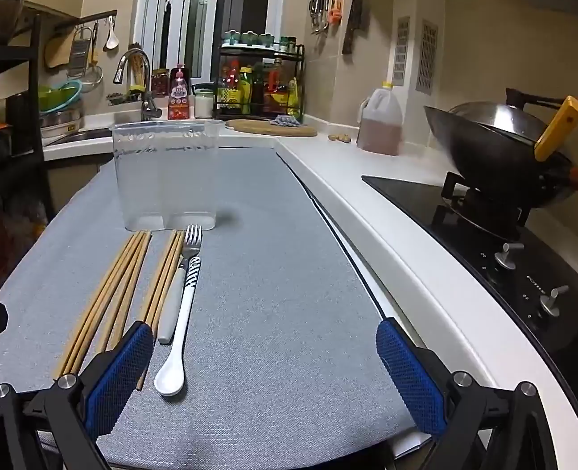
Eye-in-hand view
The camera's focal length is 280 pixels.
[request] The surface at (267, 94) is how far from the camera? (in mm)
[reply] 1129 millimetres
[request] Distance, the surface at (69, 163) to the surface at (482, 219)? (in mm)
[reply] 1130 millimetres
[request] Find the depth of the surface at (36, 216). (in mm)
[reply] 668 millimetres
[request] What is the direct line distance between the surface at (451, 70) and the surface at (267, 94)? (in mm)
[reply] 795 millimetres
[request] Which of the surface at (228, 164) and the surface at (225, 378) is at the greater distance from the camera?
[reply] The surface at (228, 164)
